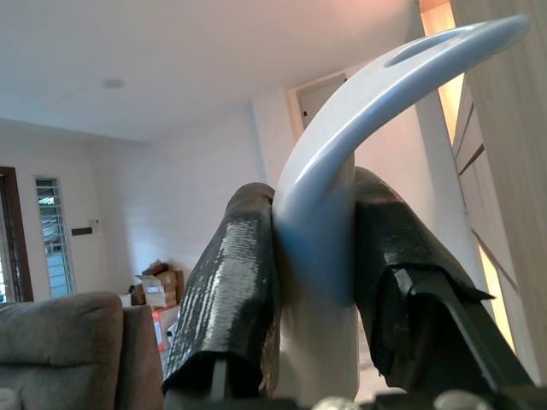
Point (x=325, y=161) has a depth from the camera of 63 millimetres.
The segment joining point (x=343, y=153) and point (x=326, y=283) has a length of 28 millimetres.
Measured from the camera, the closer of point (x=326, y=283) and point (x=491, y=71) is point (x=326, y=283).
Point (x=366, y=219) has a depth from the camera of 68 millimetres.
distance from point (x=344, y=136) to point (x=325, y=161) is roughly 6 millimetres
